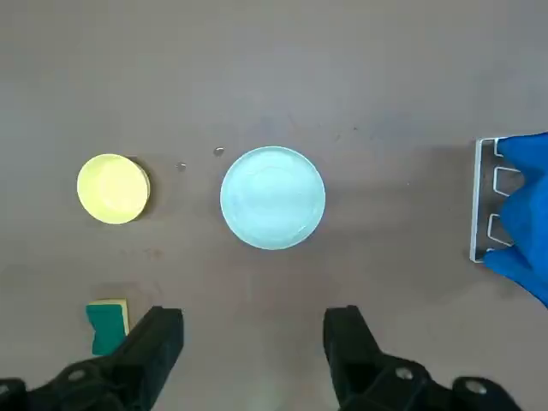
[request] Starting at the middle of the photo, does the path to the small yellow dish near (x=113, y=186) head away from or towards the left border?
[reply] towards
[request] Is the sponge's pixel x-coordinate less than half the image width?
[reply] yes
[request] If you faced the camera, which of your ears, right or left, would be nearer to the sponge?
[reply] right
